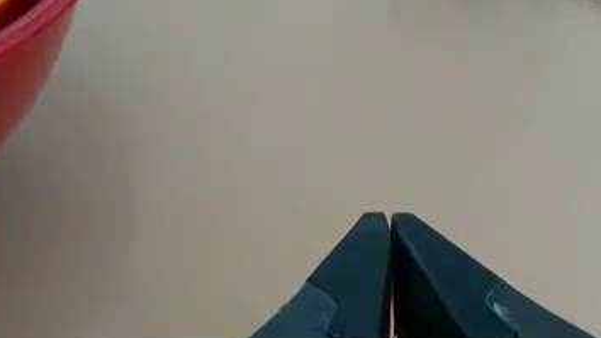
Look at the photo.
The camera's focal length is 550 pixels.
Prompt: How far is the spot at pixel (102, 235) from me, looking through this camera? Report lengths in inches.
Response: 9.1 inches

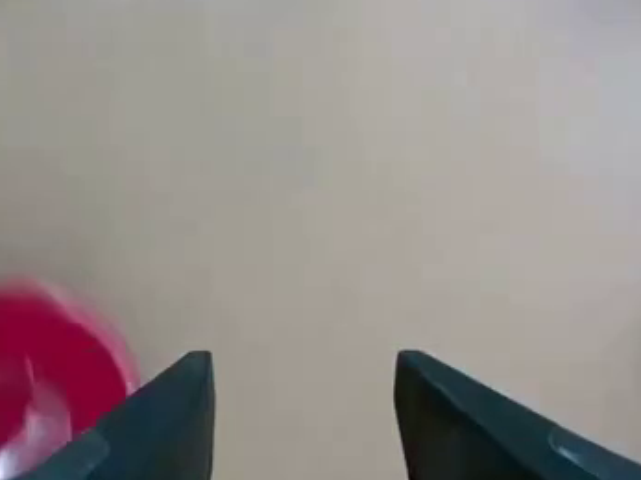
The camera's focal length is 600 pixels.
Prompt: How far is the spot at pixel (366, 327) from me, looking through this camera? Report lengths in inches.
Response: 14.3 inches

